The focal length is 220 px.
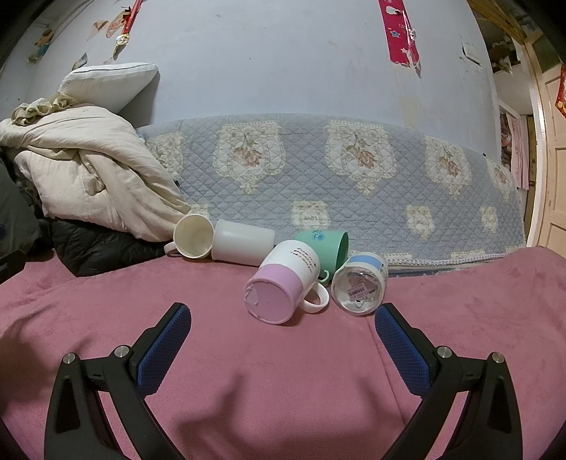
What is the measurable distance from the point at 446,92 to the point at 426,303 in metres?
0.75

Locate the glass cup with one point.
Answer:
(360, 285)

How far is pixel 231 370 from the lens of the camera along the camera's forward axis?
0.546 ft

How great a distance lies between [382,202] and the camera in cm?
51.0

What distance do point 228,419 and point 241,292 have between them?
19.8cm

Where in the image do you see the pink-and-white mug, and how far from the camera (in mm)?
[282,285], 229 mm

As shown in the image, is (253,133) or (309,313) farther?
(253,133)

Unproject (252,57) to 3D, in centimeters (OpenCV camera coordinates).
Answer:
(-10.1, -57.2, 56.5)

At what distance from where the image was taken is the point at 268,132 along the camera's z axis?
1.777ft

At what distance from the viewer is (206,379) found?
150 millimetres

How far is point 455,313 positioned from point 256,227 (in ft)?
1.23

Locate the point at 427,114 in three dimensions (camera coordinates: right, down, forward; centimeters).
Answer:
(47.9, -39.2, 55.1)

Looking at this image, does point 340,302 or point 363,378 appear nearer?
point 363,378

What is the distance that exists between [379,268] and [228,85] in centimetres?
68.2

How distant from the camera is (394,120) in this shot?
573 millimetres

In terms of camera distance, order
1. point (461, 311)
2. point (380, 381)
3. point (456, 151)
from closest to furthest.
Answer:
point (380, 381) < point (461, 311) < point (456, 151)

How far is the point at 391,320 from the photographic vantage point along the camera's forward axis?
8.6cm

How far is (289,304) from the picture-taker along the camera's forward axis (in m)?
0.23

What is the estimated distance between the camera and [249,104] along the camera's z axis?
23.84 inches

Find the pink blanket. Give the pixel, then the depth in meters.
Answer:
[284, 375], 0.171 meters
